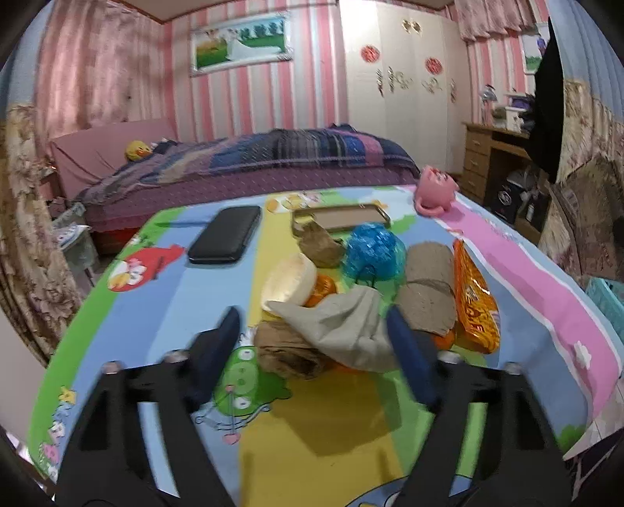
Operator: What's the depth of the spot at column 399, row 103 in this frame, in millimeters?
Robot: About 2112 mm.
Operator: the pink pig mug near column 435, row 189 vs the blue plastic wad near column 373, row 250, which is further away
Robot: I'd go with the pink pig mug.
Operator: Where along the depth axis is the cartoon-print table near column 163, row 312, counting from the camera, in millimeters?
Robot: It's 219 mm away.
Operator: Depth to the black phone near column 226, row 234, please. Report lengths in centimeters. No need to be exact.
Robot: It's 33 cm away.
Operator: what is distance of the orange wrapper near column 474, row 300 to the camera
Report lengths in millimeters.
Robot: Maybe 180 mm.
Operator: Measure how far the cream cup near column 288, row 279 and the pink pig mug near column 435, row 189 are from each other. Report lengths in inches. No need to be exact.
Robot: It comes to 12 in.
